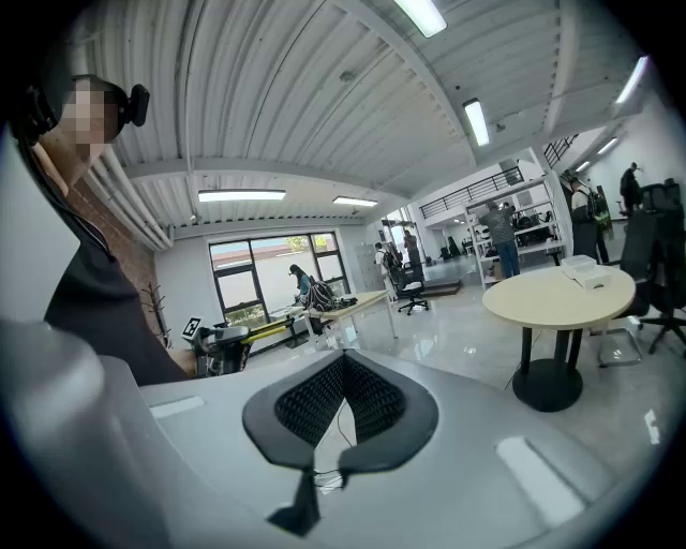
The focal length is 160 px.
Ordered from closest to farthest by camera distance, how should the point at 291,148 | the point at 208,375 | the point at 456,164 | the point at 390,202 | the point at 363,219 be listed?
1. the point at 208,375
2. the point at 291,148
3. the point at 456,164
4. the point at 390,202
5. the point at 363,219

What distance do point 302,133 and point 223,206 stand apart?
193.9cm

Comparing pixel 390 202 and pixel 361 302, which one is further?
pixel 390 202

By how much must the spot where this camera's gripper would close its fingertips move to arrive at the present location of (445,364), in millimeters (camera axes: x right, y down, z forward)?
(1056, 906, 1297)

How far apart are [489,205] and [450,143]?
1449 millimetres

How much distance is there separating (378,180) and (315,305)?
2898 millimetres

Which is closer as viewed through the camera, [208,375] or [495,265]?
[208,375]

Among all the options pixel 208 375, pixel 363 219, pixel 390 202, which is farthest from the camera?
pixel 363 219

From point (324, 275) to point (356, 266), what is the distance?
3.739 feet

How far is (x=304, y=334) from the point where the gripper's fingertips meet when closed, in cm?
379.3

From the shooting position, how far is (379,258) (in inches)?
163.73

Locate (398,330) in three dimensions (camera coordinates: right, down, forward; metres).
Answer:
(0.898, 0.987, 2.579)

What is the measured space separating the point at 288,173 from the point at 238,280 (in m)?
2.639

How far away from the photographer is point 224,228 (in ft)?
9.629

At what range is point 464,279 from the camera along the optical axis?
370.3cm

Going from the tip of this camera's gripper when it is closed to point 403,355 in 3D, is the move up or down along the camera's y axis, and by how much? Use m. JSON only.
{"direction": "down", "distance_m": 0.986}

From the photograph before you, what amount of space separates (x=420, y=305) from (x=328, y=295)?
6.808ft

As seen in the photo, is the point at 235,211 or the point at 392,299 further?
the point at 392,299

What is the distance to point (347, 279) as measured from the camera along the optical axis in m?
5.128

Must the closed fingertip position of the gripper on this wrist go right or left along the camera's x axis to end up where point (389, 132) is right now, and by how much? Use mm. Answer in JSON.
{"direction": "right", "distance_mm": 635}

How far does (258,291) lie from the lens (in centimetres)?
354.1

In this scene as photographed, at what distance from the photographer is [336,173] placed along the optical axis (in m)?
2.558

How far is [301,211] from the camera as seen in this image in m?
3.788

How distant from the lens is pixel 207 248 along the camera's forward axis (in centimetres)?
280.5

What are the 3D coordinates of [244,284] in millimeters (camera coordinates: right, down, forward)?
(-2327, 282, 3403)

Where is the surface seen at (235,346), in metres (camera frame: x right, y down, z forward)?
(-0.259, 0.175, 0.319)

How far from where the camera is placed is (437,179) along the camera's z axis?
3522mm
